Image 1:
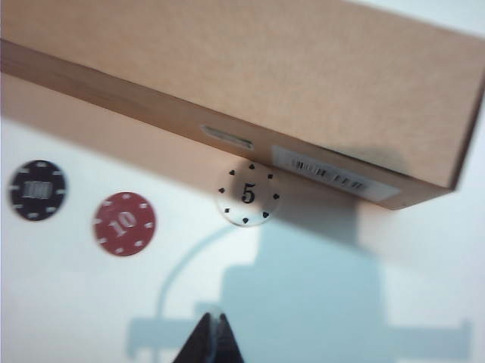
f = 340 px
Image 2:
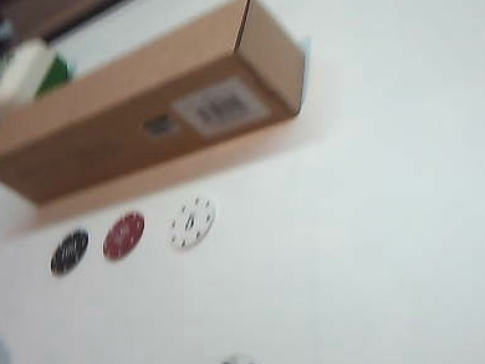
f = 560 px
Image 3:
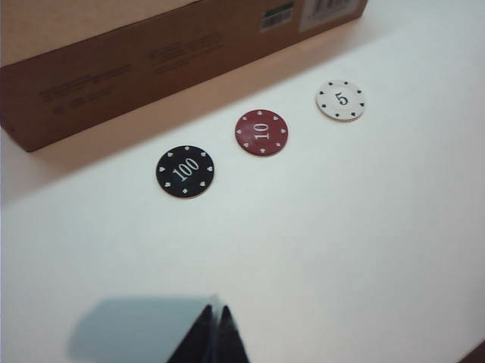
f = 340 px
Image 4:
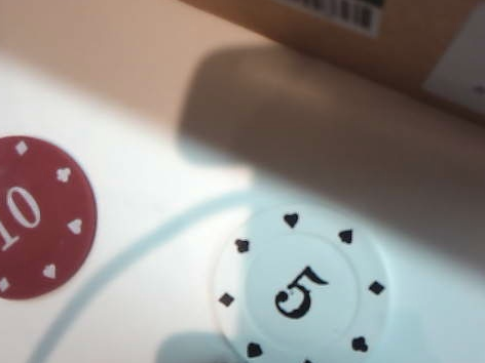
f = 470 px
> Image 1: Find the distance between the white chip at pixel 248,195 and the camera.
That's 20.2cm.
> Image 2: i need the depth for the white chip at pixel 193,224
Around 37.9cm.
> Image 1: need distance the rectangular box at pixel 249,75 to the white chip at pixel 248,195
Straight line: 8.0cm.
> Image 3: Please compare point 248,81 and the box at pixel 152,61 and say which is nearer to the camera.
The box at pixel 152,61, I think.
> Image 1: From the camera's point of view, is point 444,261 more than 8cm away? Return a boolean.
True
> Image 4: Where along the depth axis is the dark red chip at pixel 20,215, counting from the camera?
The depth is 11.6cm.
